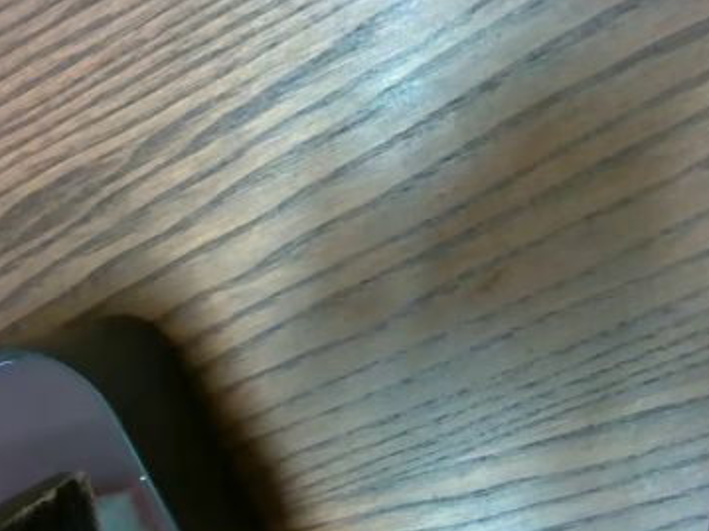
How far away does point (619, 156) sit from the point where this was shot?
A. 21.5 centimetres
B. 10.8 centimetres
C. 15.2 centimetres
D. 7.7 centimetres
C.
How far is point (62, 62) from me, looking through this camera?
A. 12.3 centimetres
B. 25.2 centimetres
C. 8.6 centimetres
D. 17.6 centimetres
D.
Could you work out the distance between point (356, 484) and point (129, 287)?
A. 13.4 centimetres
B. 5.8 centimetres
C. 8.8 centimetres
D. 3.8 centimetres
C.
